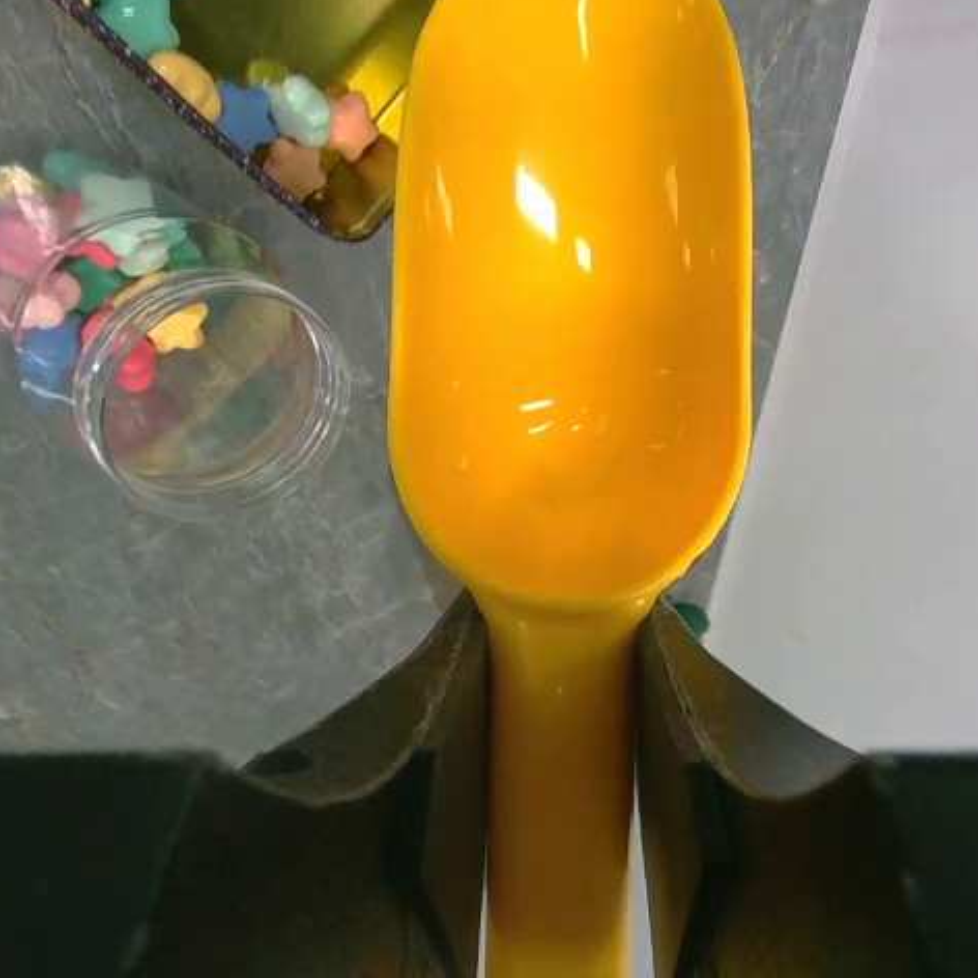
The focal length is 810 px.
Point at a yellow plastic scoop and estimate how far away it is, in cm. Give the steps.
Location: (574, 199)
Opposite edges: (396, 478), (737, 482)
Apparent size = sqrt((737 - 396)^2 + (482 - 478)^2) = 341 px
Physical size ≈ 5.3 cm
Depth = focal length * physical size / apparent size = 810 * 5.3 / 341 = 12.6 cm
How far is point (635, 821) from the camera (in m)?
0.131
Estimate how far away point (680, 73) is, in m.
0.125
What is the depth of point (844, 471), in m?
0.625
